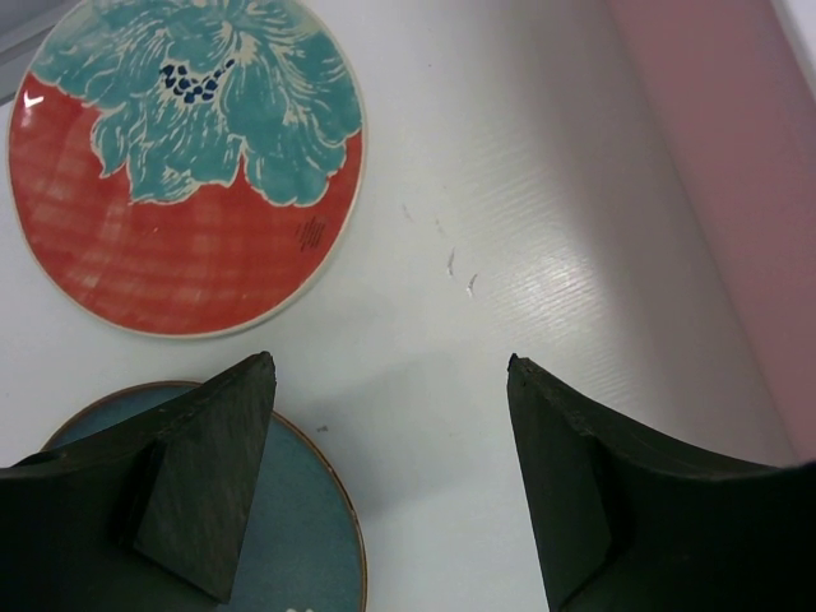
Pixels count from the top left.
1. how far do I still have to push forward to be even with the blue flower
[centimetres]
21.2 cm
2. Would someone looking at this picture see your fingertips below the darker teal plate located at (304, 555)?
no
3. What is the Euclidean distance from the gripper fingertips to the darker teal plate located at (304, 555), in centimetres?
19.3 cm
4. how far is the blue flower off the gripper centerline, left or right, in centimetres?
11.9 cm left
